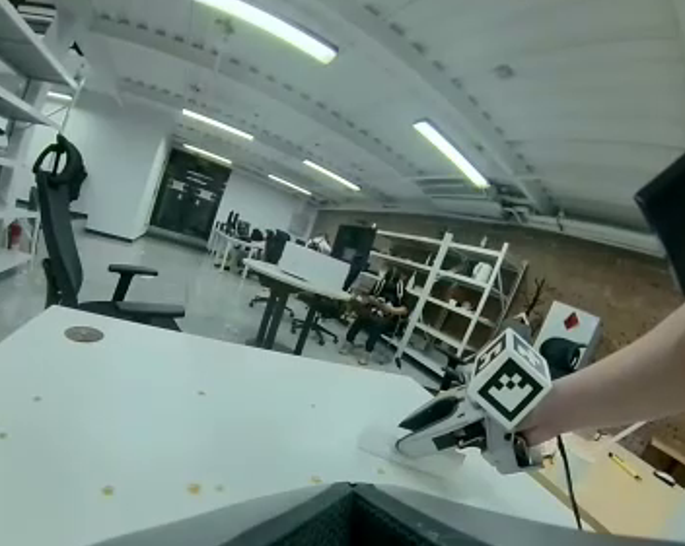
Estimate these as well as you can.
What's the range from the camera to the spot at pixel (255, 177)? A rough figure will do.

6.19 meters

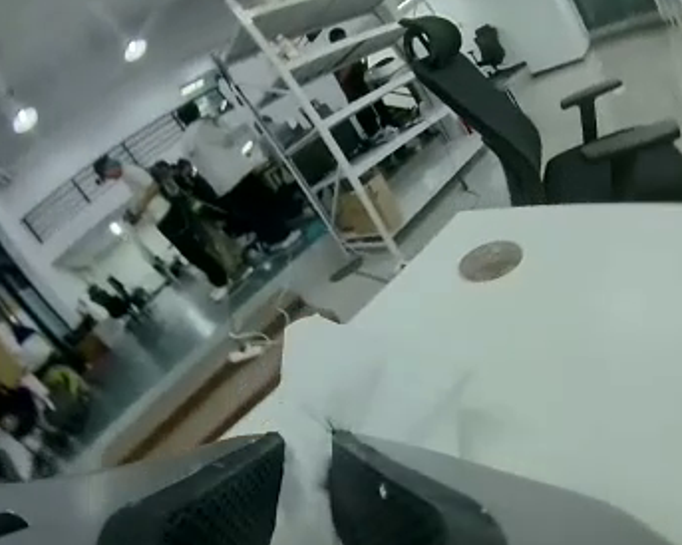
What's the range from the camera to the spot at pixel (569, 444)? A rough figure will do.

0.12 meters

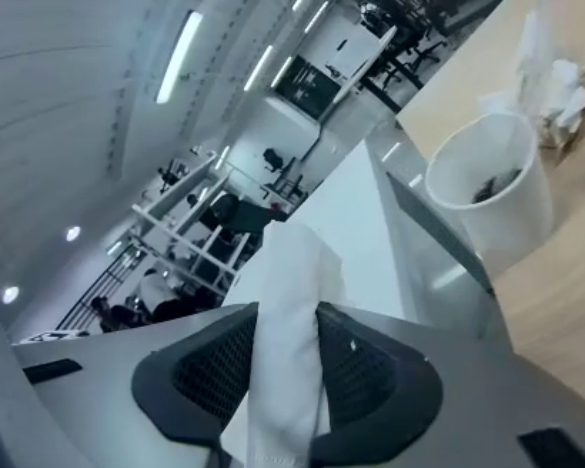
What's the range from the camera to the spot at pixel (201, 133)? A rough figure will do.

4.54 meters

